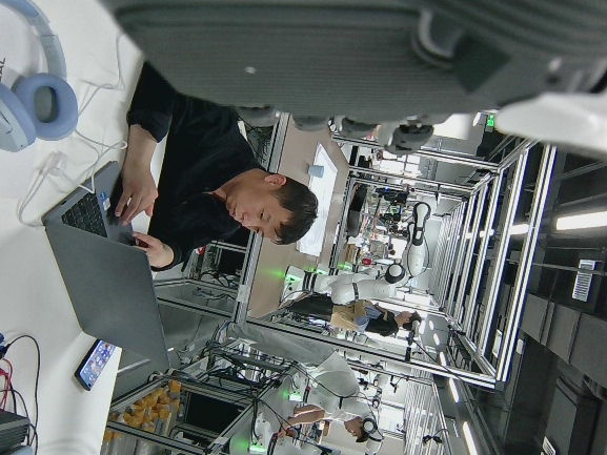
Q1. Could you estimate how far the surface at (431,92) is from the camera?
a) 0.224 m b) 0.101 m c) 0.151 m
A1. b

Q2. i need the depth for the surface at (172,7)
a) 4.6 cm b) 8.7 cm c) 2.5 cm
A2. b

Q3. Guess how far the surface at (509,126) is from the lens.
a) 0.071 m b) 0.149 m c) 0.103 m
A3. c

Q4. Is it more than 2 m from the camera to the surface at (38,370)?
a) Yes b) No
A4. b

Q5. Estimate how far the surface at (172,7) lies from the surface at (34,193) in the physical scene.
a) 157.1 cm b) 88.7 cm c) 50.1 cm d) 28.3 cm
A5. b

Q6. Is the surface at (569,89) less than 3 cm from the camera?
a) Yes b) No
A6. b

